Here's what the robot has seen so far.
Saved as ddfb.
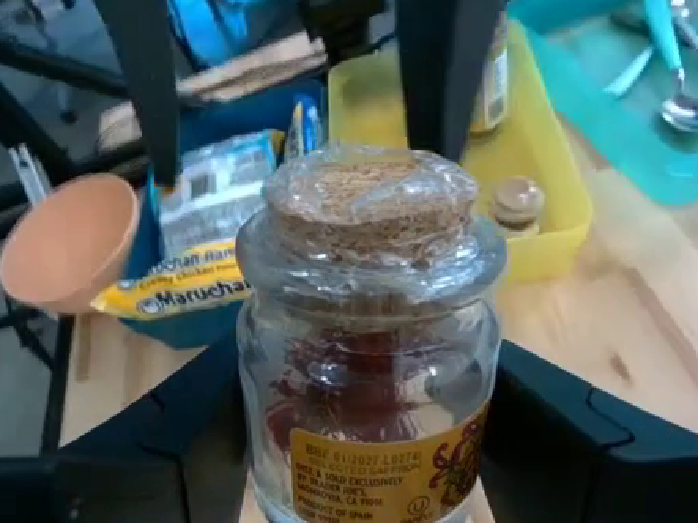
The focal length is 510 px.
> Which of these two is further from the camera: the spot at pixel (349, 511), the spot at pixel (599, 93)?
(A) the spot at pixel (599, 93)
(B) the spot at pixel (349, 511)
(A) the spot at pixel (599, 93)
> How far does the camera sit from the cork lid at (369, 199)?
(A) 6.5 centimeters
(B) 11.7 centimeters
(A) 6.5 centimeters
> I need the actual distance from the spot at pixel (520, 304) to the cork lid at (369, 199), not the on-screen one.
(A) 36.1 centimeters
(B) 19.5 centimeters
(A) 36.1 centimeters
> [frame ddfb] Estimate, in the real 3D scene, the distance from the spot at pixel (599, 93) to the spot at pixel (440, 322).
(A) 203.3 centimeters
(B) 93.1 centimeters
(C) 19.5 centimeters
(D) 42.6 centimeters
(D) 42.6 centimeters
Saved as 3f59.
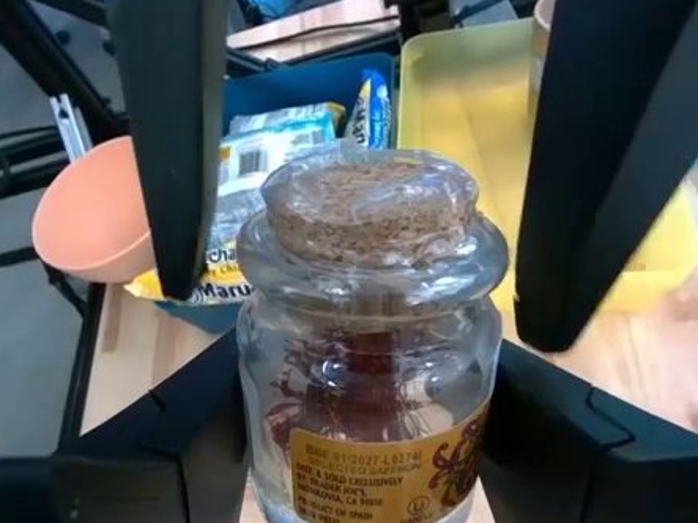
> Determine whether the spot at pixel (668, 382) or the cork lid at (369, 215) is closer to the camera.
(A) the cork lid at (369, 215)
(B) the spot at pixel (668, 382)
(A) the cork lid at (369, 215)
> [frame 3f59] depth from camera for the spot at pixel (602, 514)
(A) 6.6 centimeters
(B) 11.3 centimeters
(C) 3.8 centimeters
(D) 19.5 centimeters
(A) 6.6 centimeters
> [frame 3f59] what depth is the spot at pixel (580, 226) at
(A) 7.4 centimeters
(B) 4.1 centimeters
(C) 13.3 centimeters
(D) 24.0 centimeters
(A) 7.4 centimeters
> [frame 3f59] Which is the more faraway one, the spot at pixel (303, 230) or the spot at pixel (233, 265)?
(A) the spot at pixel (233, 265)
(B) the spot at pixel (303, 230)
(A) the spot at pixel (233, 265)
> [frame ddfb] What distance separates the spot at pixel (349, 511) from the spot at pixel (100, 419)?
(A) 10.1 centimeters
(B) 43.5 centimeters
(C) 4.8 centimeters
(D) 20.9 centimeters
(B) 43.5 centimeters
